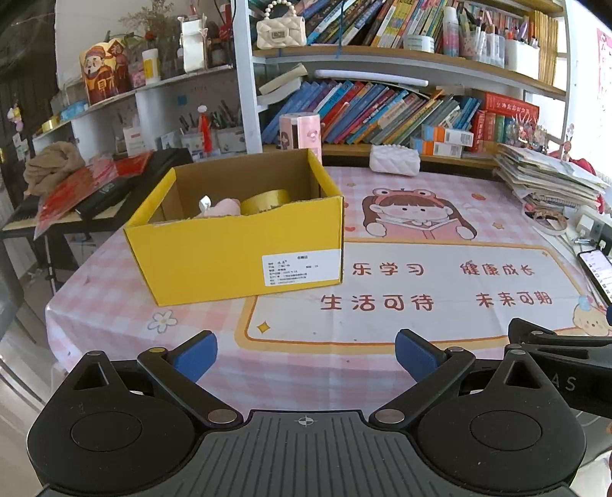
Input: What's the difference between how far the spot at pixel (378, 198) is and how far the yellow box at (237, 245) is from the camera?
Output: Behind the yellow box at (237, 245), at a greater camera distance, sits the spot at pixel (378, 198), by 0.261 meters.
